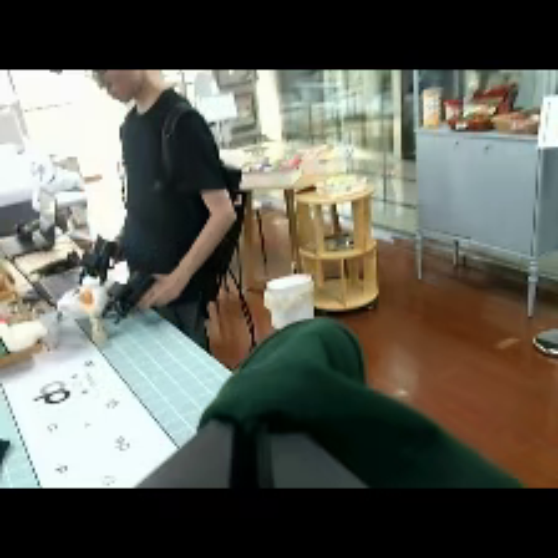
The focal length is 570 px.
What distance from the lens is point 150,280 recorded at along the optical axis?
1.717m

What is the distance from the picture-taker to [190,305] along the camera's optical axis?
6.224 feet

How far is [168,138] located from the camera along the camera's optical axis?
64.13 inches

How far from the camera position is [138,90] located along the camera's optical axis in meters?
1.647

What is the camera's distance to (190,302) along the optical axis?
1.891 meters

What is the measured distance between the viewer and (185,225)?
1.728 metres

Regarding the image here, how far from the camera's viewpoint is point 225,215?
1.690m

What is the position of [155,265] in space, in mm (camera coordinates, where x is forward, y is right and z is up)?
(1788, -271, 140)

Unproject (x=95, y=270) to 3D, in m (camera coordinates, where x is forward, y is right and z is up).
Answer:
(1.778, -0.456, 0.124)

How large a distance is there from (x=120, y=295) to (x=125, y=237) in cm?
27.7

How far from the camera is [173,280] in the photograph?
1699 millimetres

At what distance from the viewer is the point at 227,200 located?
1693 millimetres

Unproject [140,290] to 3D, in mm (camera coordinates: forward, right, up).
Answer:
(1690, -301, 59)
